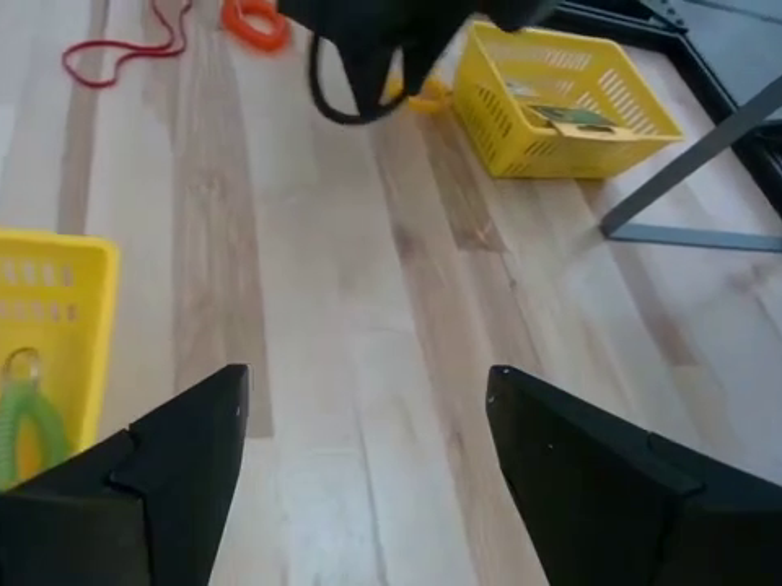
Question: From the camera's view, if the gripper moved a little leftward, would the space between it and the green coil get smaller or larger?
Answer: smaller

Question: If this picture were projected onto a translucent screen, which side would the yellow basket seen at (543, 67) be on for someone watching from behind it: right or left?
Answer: left

